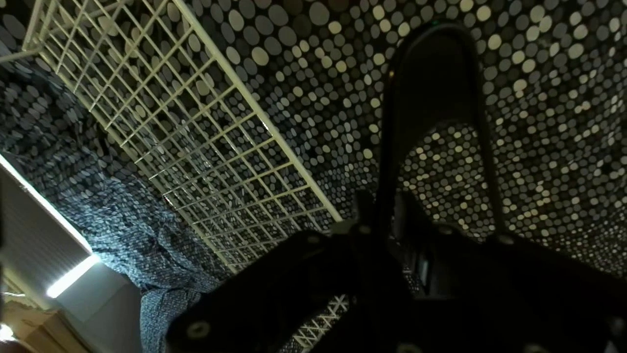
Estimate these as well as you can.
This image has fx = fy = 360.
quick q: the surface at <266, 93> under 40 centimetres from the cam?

No

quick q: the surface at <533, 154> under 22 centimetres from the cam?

No

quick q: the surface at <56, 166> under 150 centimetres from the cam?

Yes

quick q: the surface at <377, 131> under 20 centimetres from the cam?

No

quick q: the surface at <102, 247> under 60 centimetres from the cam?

No

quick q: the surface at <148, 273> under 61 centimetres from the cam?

No

